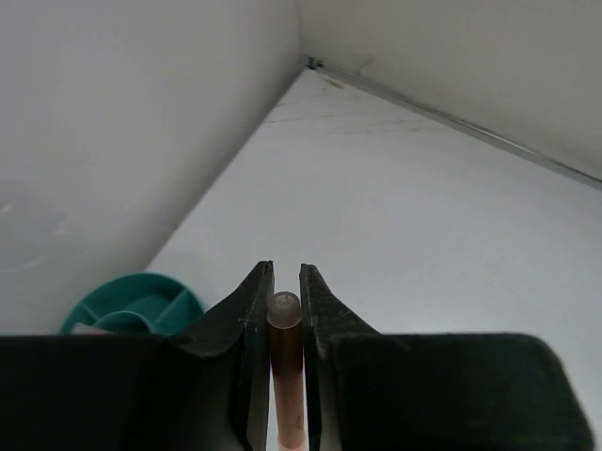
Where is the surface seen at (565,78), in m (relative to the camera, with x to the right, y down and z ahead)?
(0.307, -0.178, 0.426)

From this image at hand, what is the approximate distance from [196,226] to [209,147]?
119 mm

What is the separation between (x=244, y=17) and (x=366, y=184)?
266mm

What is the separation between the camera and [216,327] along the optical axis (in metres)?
0.083

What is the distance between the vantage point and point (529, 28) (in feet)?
1.328

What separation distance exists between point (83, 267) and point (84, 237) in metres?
0.040

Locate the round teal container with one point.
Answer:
(133, 306)

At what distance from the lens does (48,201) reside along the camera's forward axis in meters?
0.340

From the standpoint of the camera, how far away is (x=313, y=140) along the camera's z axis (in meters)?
0.534

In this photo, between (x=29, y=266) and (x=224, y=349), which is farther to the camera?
(x=29, y=266)

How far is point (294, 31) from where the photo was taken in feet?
1.897

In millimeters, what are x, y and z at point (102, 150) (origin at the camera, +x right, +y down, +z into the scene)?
(-203, -80, 367)

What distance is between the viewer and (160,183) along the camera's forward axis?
46.4 centimetres

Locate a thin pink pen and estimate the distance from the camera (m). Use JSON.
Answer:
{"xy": [285, 349], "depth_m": 0.124}

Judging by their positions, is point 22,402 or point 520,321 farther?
point 520,321

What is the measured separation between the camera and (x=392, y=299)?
436 millimetres

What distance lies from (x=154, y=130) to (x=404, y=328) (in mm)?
365

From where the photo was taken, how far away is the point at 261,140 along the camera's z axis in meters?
0.536

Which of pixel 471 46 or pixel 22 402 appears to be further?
pixel 471 46
